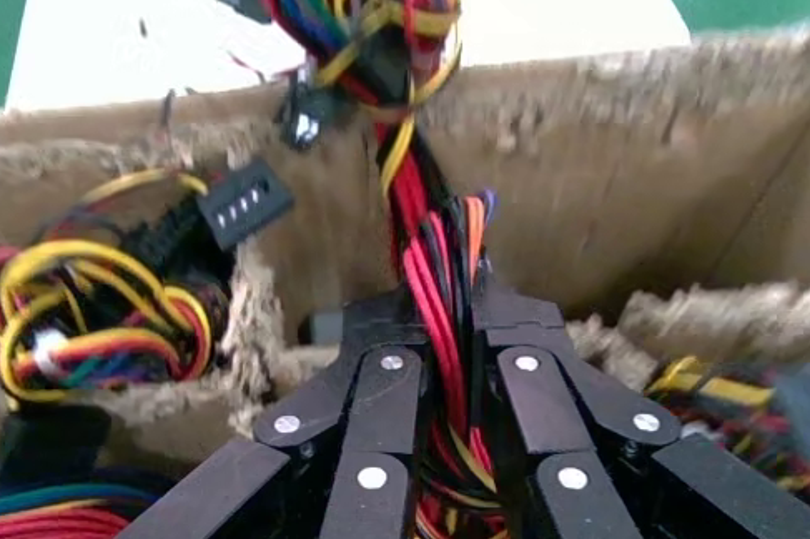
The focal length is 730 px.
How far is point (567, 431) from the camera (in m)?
0.097
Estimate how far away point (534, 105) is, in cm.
21.0
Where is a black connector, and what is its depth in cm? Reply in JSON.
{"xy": [246, 202], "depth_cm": 19.4}
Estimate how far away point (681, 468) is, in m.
0.090
